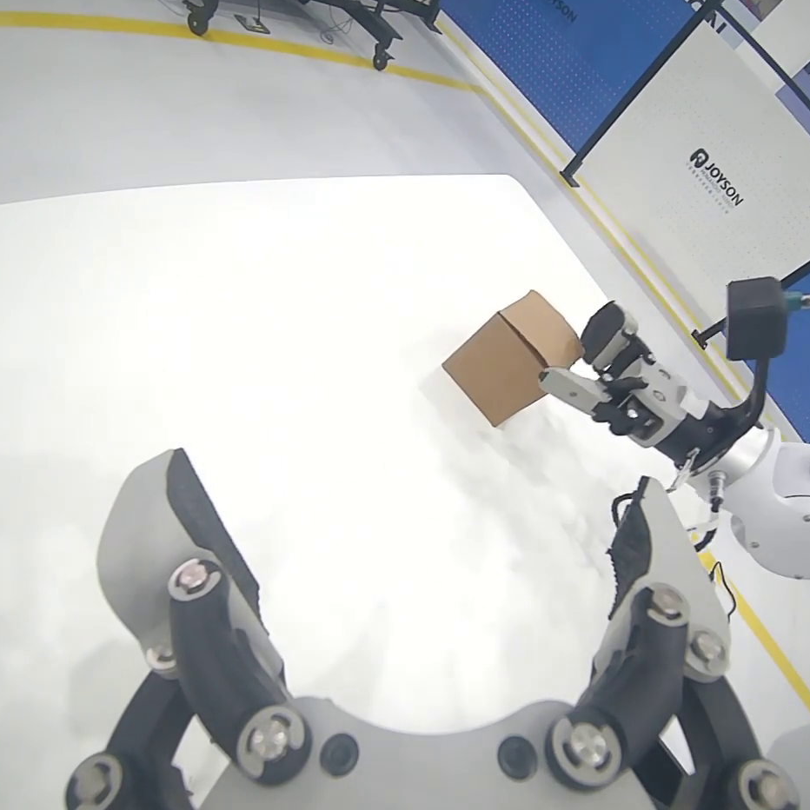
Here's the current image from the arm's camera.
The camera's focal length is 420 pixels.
[INFO] true width of the brown corrugated-cardboard carton: 7.0 centimetres
[INFO] the brown corrugated-cardboard carton real-world length: 11.4 centimetres
[INFO] the brown corrugated-cardboard carton camera depth: 37.1 centimetres
